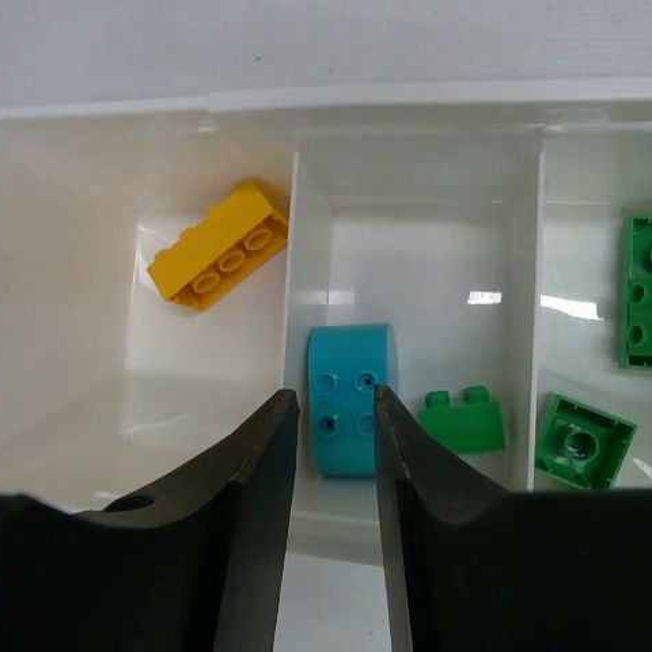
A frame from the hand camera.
Where should a robot be, left or right of the green brick seen at (584,442), to push it away from the side edge of the picture it's nearest?
right

In the camera image, which one lacks the other on its right side: the green brick seen at (584,442) or the orange-yellow brick seen at (239,234)?
the green brick

